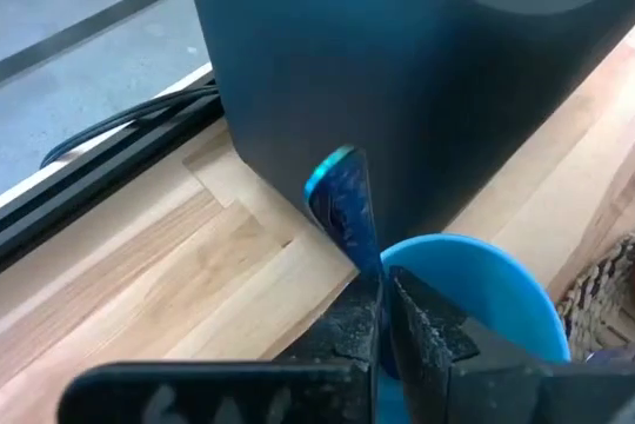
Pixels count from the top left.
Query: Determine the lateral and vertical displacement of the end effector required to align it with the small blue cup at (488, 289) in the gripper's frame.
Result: 4.3 cm to the right, 2.1 cm down
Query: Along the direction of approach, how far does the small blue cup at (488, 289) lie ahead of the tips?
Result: 3.1 cm
